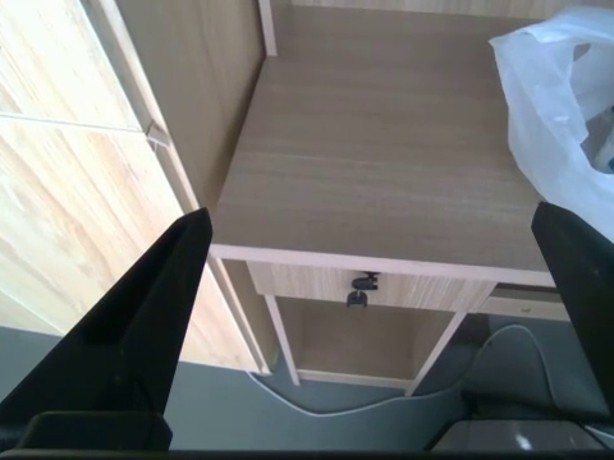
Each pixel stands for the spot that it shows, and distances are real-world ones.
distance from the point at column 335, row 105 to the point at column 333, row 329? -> 59.4 cm
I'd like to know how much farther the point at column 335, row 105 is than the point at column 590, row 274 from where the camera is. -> 46.1 cm
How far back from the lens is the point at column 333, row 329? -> 99.4 cm
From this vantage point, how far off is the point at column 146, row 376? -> 9.3 cm
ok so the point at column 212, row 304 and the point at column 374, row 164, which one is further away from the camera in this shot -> the point at column 212, row 304
